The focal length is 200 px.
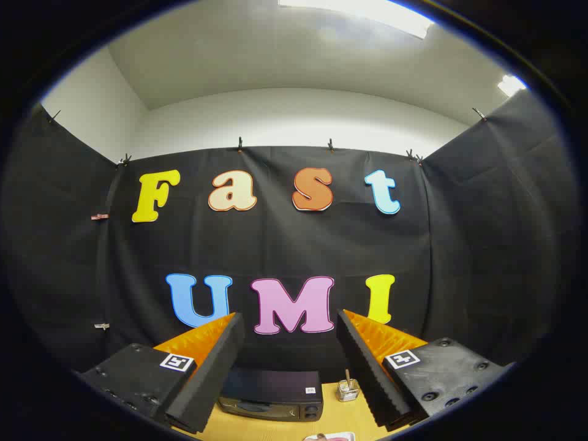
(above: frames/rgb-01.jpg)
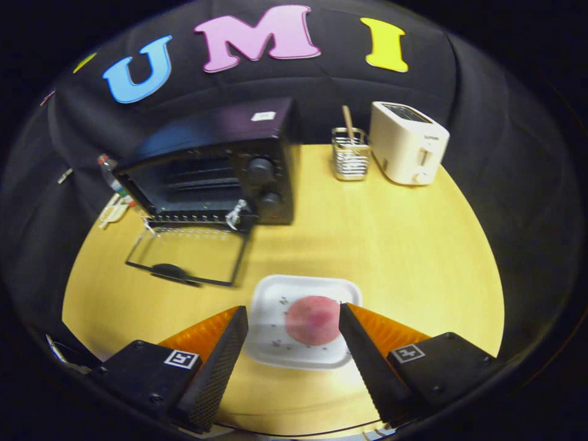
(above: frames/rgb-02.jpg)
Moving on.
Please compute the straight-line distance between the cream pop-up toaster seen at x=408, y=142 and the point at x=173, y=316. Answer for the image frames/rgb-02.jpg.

It comes to 58.2 cm.

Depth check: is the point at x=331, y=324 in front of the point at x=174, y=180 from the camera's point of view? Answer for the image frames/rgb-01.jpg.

yes

